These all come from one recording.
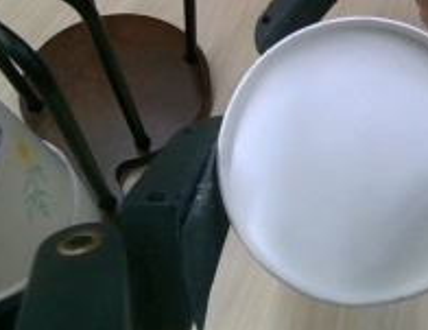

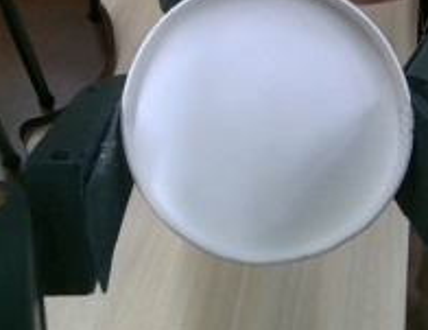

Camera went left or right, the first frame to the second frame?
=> Right
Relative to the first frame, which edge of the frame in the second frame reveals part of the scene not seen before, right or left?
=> Right
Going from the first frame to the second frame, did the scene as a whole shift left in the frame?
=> Yes
